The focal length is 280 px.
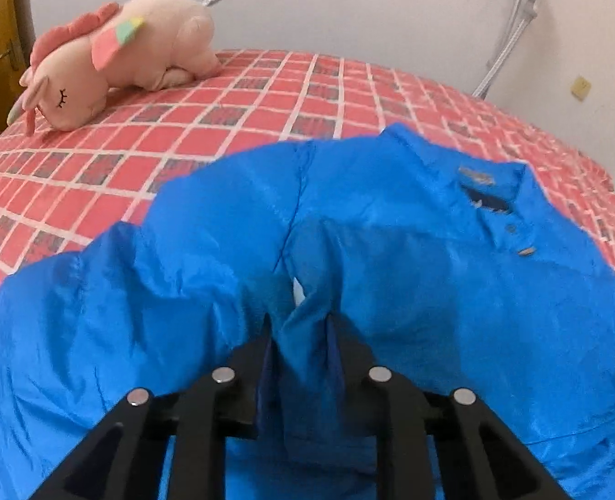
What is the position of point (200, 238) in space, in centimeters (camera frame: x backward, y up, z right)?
(-13.1, 0.6, -5.2)

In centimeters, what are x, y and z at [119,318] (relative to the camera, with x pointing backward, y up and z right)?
(-9.6, -2.8, -7.9)

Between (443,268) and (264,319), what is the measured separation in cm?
9.4

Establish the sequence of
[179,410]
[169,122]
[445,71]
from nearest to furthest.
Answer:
[179,410], [169,122], [445,71]

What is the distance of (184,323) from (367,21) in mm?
871

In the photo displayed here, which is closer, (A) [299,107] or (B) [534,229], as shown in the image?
(B) [534,229]

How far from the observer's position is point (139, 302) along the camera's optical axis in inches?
4.25

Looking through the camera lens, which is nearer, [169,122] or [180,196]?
[180,196]

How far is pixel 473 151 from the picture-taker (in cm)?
26.9

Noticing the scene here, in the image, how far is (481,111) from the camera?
0.371m

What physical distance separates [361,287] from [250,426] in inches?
3.18

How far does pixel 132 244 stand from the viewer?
5.08 inches

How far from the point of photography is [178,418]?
0.062 m

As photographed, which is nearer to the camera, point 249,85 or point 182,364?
point 182,364

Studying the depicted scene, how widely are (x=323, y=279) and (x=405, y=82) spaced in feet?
1.386

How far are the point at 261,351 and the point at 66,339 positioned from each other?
0.309 ft

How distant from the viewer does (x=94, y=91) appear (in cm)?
23.0

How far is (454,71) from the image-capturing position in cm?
64.9

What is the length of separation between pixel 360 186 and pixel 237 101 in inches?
7.84

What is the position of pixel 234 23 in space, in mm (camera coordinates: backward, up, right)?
(-636, 703, -220)

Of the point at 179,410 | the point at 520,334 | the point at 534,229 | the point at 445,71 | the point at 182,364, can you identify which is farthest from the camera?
the point at 445,71

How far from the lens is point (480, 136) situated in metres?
0.301

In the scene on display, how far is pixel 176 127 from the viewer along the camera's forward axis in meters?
0.236
